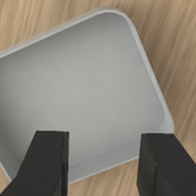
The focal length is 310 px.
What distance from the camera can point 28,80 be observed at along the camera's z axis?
0.986ft

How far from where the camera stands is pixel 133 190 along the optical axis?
358 millimetres

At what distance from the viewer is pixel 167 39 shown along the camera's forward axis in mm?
292

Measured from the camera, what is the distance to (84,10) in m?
0.279

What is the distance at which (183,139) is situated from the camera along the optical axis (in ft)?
1.101
